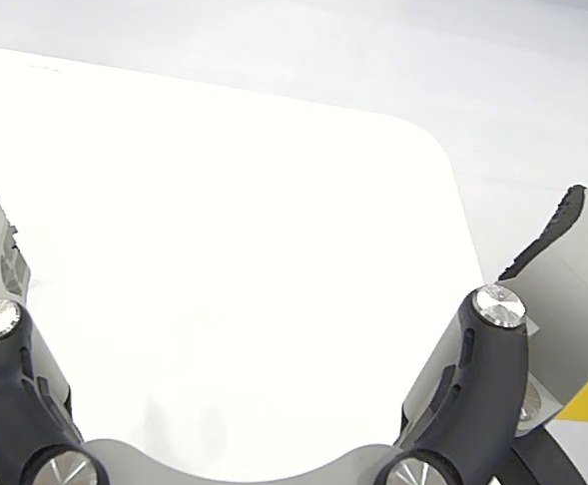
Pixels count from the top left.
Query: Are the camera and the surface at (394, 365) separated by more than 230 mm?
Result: Yes.
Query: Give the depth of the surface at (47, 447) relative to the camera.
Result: 6.9 cm.
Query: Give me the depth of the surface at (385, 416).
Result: 28.9 cm.
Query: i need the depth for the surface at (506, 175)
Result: 150.0 cm.
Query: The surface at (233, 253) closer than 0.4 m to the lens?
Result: Yes.
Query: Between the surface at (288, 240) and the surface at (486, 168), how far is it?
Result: 131.2 cm.
